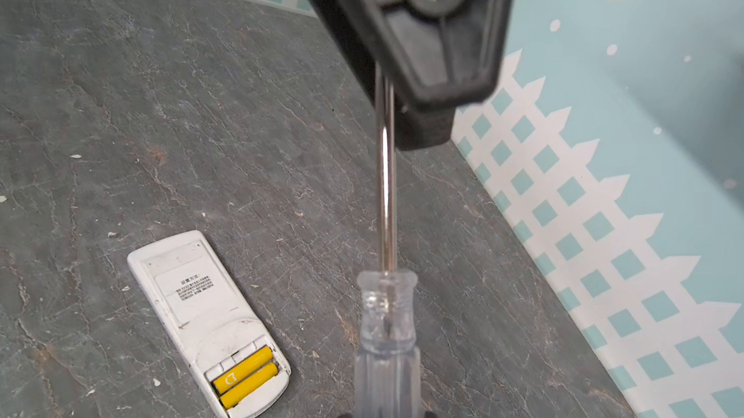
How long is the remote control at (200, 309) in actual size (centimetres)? 14.8 cm
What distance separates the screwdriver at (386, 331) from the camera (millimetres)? 85 mm
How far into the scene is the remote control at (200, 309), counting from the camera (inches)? 10.3 in
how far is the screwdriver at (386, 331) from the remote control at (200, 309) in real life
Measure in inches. 8.9 in
